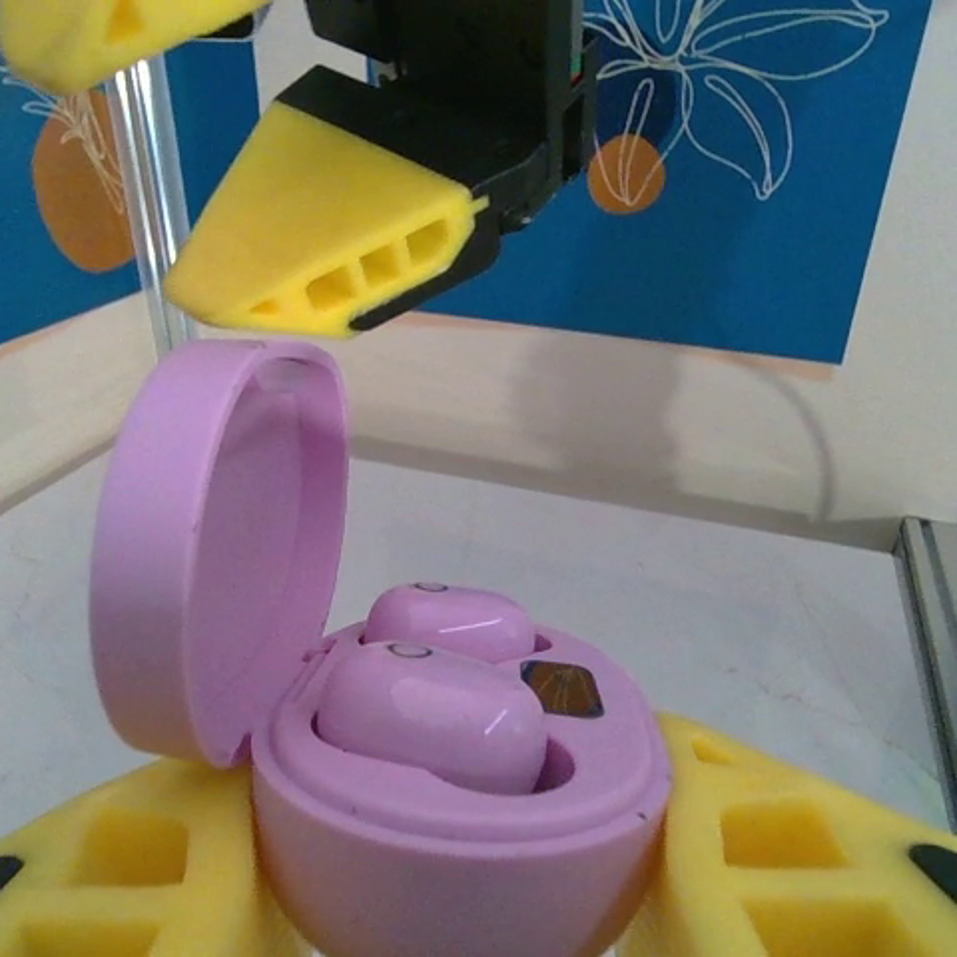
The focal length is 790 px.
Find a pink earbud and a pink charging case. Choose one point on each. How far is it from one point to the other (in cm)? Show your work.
Pink earbud: pixel (417, 706), depth: about 6.5 cm
Pink charging case: pixel (385, 858), depth: about 5.6 cm
Offset in the image plane: about 0.9 cm
Depth offset = 6.5 - 5.6 = 0.9 cm
Distance = sqrt(offset in the image plane^2 + depth offset^2) = sqrt(0.9^2 + 0.9^2) = 1.3 cm
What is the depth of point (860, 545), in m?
0.684
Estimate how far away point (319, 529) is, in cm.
10.3
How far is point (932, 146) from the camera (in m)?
0.539
